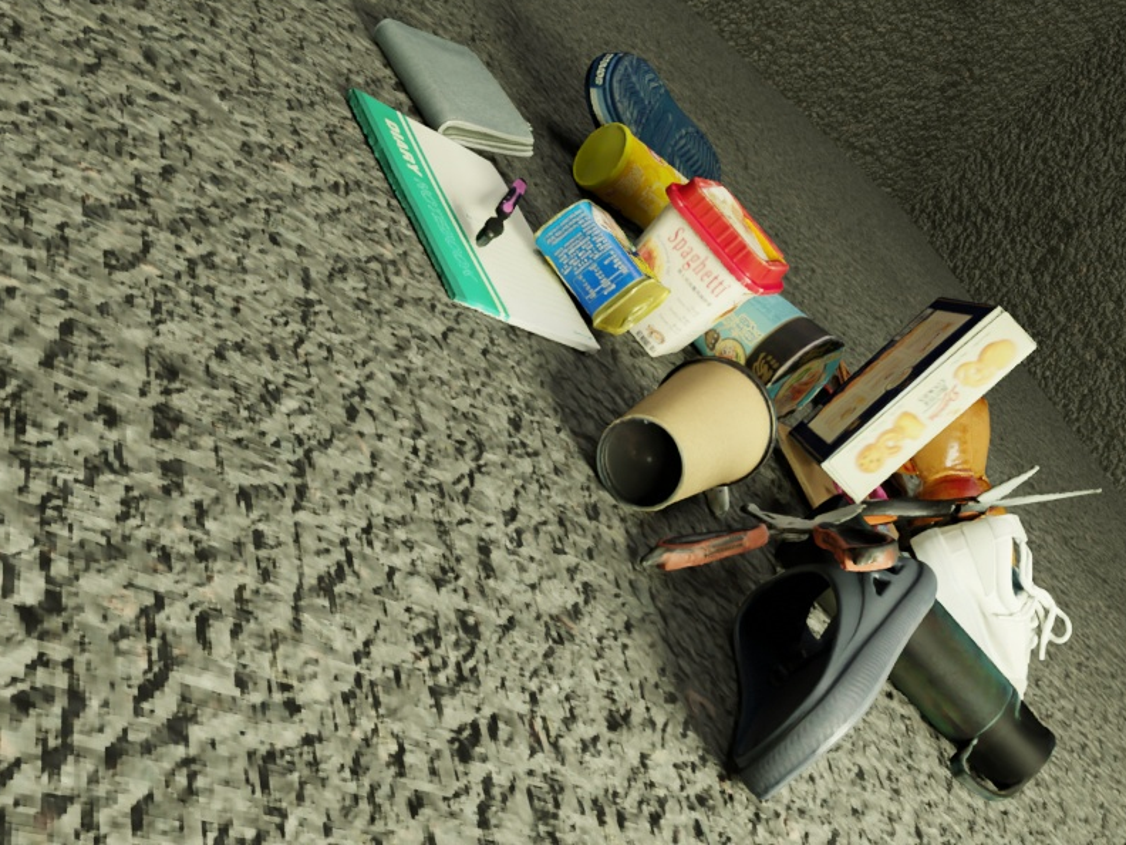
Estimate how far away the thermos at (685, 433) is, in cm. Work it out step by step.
Opposite edges: (619, 503), (758, 381)
Real span across the line of sight ≈ 12.2 cm
Span in the image = sqrt((758 - 619)^2 + (503 - 381)^2) = 185 px
Focal length ≈ 1300 px
Distance from the camera = focal length * real span / span in the image = 1300 * 12.2 / 185 = 85.7 cm
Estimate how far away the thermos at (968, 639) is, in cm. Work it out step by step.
Opposite edges: (1010, 514), (973, 790)
Real span across the line of sight ≈ 20.3 cm
Span in the image = sqrt((1010 - 973)^2 + (790 - 514)^2) = 278 px
Distance from the camera = focal length * real span / span in the image = 1300 * 20.3 / 278 = 94.9 cm
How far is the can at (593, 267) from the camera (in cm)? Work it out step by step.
Opposite edges: (557, 212), (640, 321)
Real span across the line of sight ≈ 10.4 cm
Span in the image = sqrt((640 - 557)^2 + (321 - 212)^2) = 137 px
Distance from the camera = focal length * real span / span in the image = 1300 * 10.4 / 137 = 98.7 cm
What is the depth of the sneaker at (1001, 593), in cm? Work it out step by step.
Opposite edges: (935, 527), (1021, 697)
Real span across the line of sight ≈ 15.5 cm
Span in the image = sqrt((1021 - 935)^2 + (697 - 527)^2) = 191 px
Distance from the camera = focal length * real span / span in the image = 1300 * 15.5 / 191 = 105.5 cm
